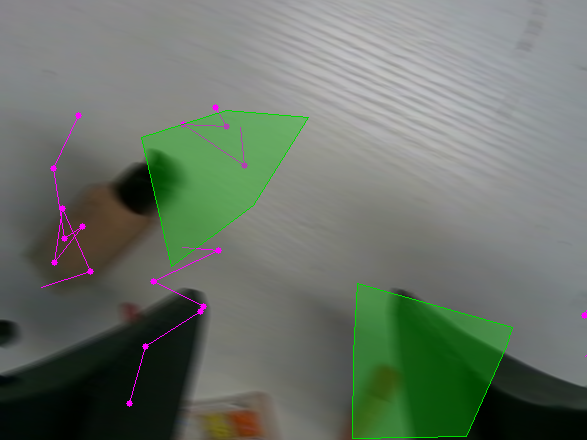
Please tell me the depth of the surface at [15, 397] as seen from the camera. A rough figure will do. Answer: 6 cm
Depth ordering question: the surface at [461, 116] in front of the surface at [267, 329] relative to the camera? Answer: yes
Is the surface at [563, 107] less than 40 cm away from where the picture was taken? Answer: yes
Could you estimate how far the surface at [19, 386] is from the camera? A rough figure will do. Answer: 7 cm
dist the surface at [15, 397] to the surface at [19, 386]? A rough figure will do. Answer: 1 cm
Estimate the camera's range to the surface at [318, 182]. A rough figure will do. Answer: 25 cm
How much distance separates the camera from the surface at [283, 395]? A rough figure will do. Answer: 27 cm
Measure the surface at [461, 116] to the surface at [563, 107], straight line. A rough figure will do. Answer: 5 cm
